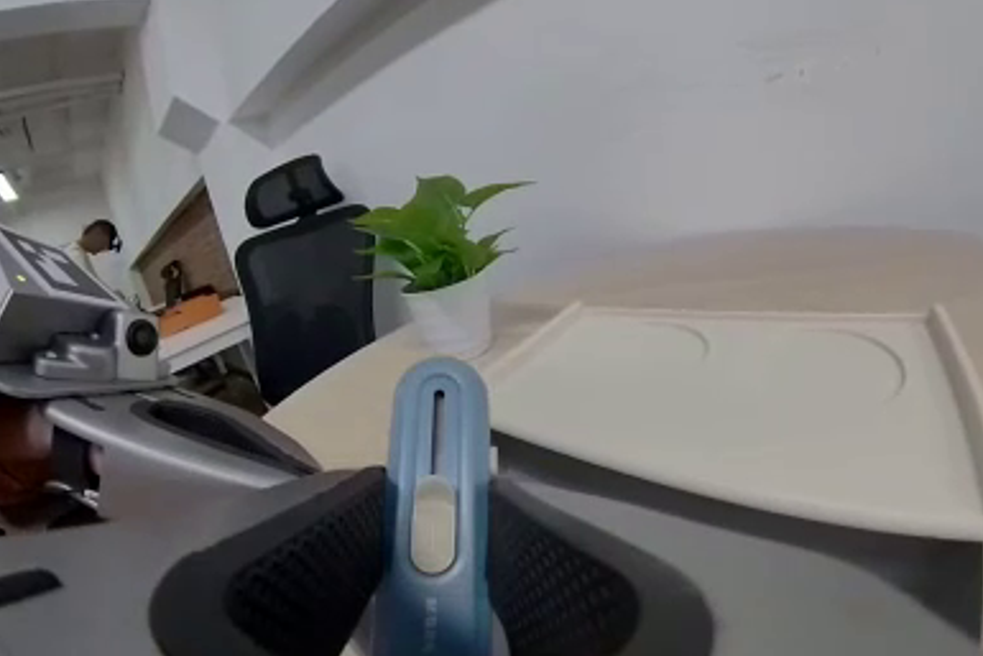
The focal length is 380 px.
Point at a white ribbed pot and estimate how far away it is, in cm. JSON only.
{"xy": [450, 317], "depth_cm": 43.4}
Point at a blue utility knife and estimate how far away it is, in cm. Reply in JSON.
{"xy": [432, 618], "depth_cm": 8.3}
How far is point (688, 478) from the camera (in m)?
0.124
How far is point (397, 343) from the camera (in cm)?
59.2
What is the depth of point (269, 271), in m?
1.196
